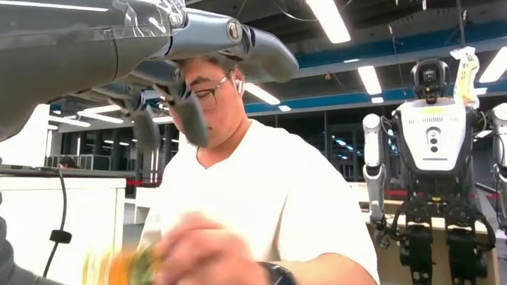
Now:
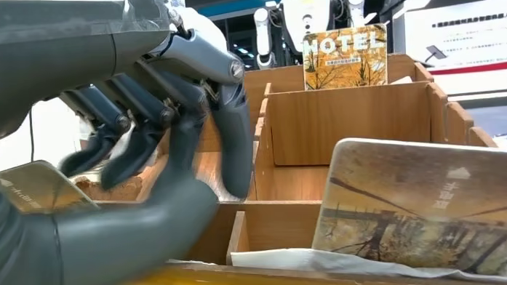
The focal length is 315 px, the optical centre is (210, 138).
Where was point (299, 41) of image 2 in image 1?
[421, 157]
